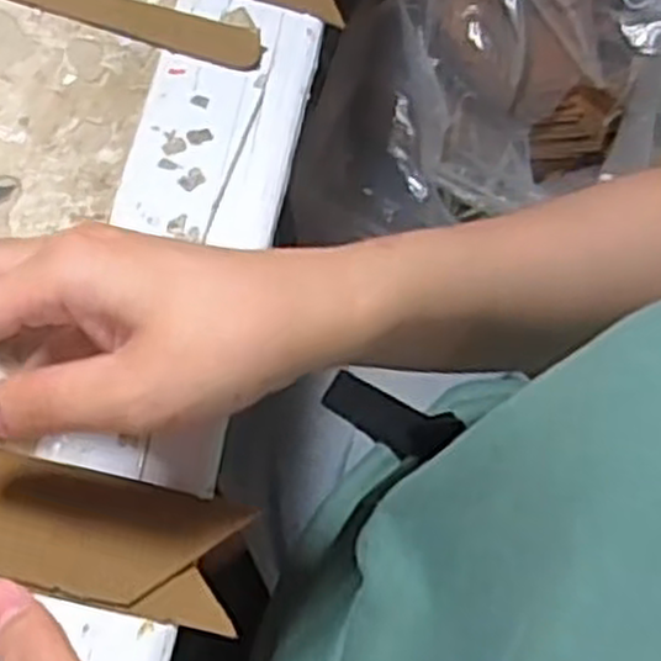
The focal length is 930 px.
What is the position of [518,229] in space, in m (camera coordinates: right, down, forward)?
(0.064, -0.037, 0.344)

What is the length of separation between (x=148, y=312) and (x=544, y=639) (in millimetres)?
119

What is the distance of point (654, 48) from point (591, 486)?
0.524 meters

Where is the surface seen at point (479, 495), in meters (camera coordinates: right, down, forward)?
(0.038, 0.042, 0.277)

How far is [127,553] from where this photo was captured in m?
0.309

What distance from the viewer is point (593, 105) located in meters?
0.710

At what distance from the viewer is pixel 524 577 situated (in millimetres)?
247

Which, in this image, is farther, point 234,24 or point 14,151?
point 234,24

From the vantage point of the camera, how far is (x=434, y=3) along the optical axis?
67.3 centimetres

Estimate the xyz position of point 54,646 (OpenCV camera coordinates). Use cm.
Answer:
(-6.6, 7.4, 22.8)

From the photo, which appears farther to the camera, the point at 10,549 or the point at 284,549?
the point at 284,549

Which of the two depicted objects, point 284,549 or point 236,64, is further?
point 284,549

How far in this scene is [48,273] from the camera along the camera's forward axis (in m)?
0.256

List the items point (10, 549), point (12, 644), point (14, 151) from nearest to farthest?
1. point (12, 644)
2. point (10, 549)
3. point (14, 151)

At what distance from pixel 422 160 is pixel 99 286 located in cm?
40.9

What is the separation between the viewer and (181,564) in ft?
1.023

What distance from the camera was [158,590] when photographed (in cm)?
31.0

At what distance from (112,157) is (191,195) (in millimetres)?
35

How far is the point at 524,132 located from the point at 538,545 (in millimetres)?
515

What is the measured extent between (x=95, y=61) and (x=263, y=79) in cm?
7.2

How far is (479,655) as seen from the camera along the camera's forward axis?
0.850ft

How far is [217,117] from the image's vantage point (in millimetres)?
375

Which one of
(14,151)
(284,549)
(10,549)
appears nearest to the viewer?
(10,549)
